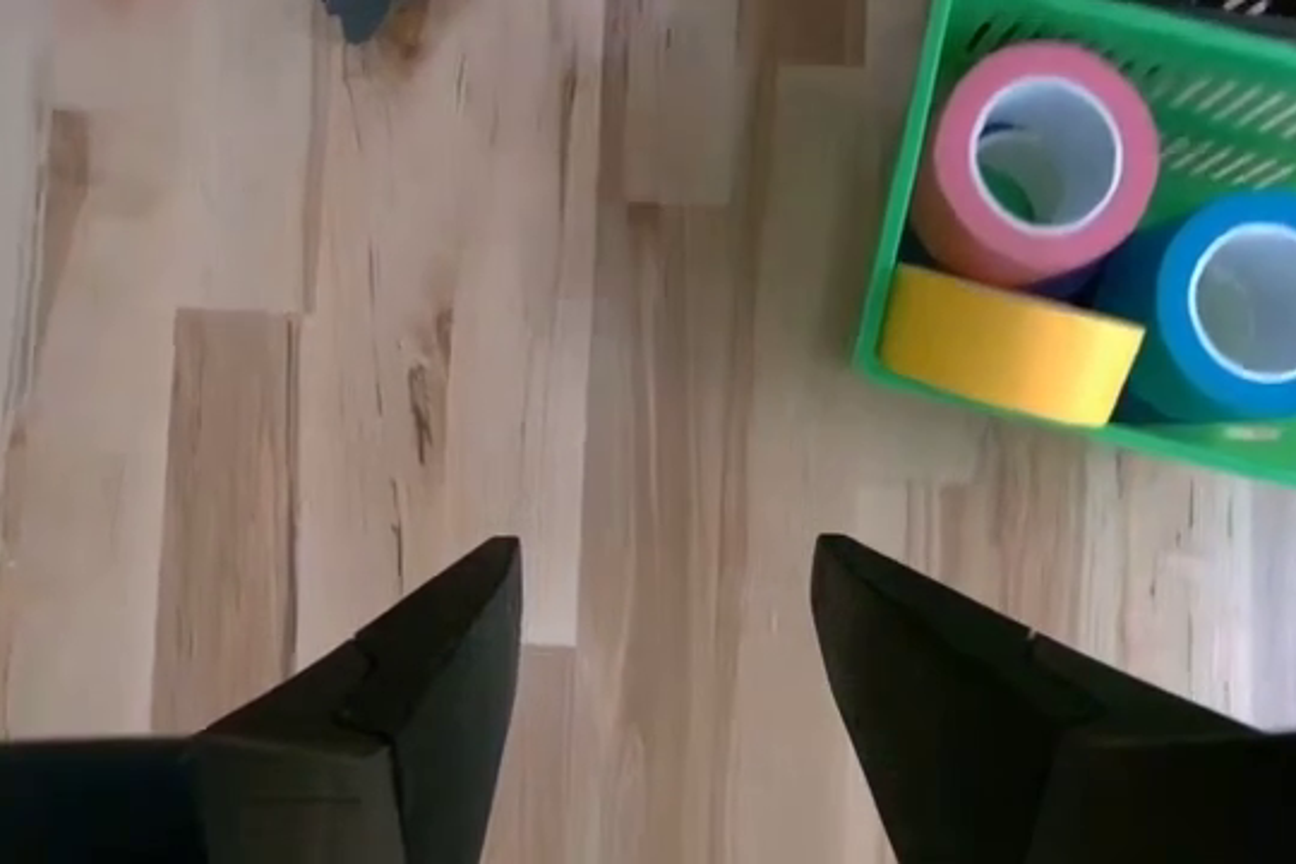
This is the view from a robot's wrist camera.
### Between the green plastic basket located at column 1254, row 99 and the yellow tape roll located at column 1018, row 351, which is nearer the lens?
I'd say the yellow tape roll.

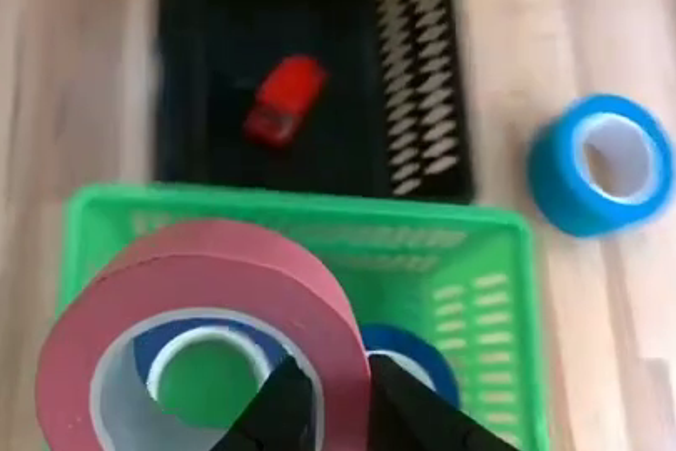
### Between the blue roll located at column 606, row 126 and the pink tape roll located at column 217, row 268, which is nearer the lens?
I'd say the pink tape roll.

